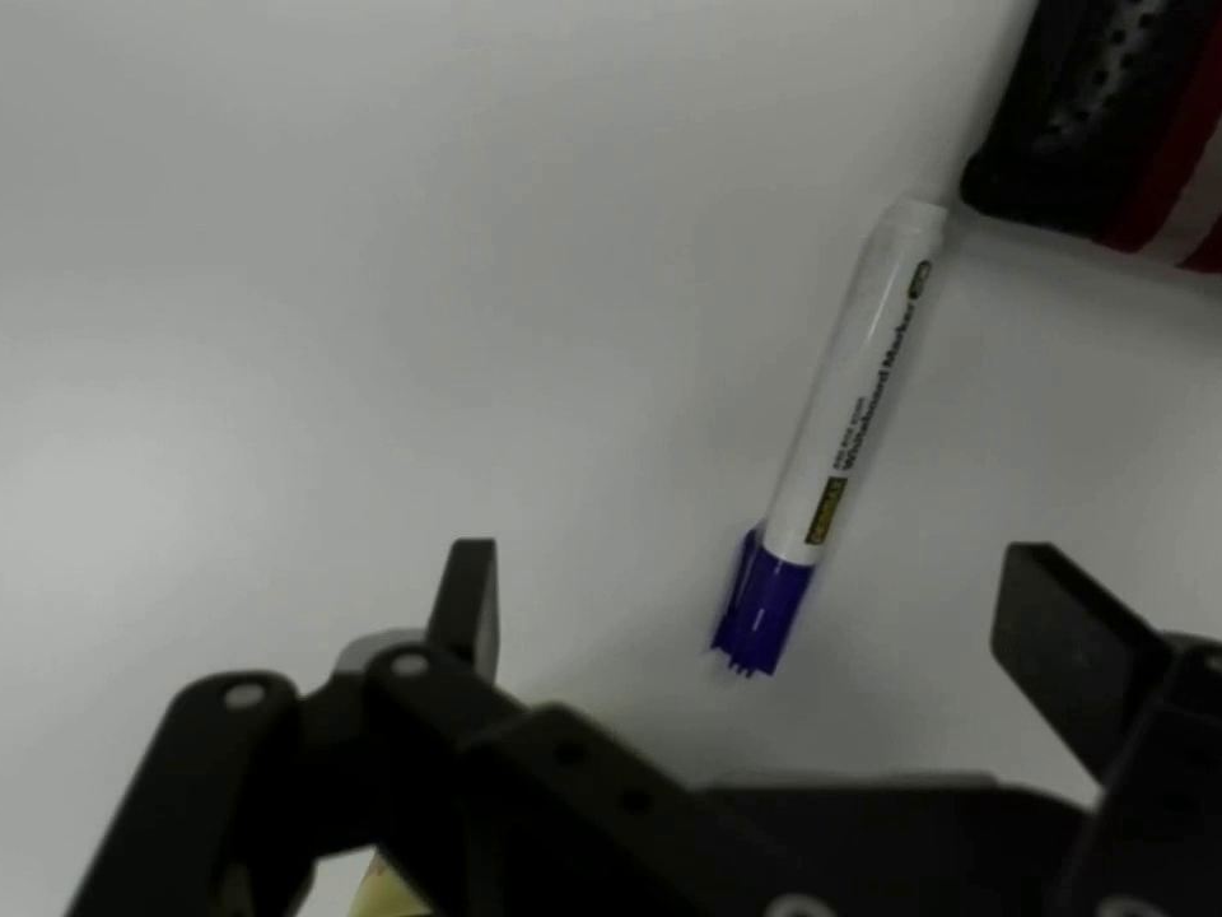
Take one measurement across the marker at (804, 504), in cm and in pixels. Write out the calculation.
Real size ≈ 13.2 cm
Opposite edges: (737, 670), (929, 203)
Size in pixels = √((929 − 737)² + (670 − 203)²) = 505 px
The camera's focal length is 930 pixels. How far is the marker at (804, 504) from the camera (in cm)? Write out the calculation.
Depth = focal length × real size ÷ size in pixels = 930 × 13.2 ÷ 505 = 24.3 cm
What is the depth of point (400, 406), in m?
0.257
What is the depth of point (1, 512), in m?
0.283
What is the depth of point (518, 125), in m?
0.228
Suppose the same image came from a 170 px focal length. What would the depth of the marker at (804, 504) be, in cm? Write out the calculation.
Depth = focal length × real size ÷ size in pixels = 170 × 13.2 ÷ 505 = 4.4 cm
